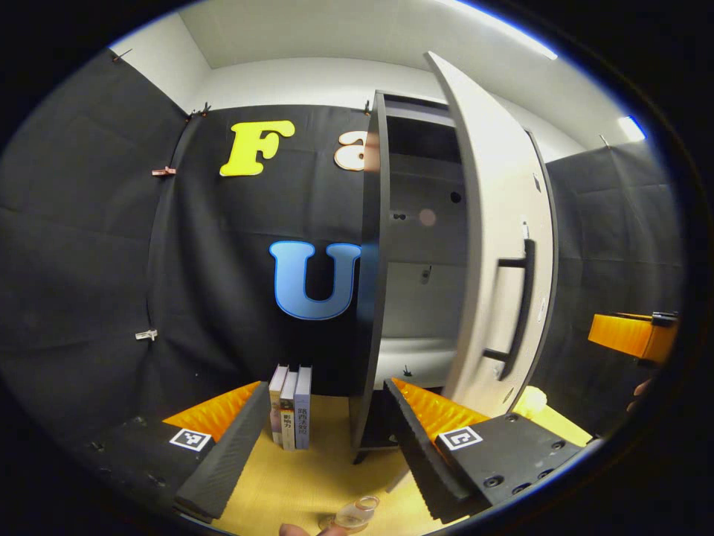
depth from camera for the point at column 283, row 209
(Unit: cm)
78.5 centimetres
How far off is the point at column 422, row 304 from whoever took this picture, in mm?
644 millimetres
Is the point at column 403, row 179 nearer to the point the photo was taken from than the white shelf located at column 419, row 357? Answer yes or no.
no
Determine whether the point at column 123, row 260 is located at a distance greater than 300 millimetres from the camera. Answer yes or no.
yes
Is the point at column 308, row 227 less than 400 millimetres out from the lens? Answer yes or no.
no
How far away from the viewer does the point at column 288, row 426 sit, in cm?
43.6 centimetres
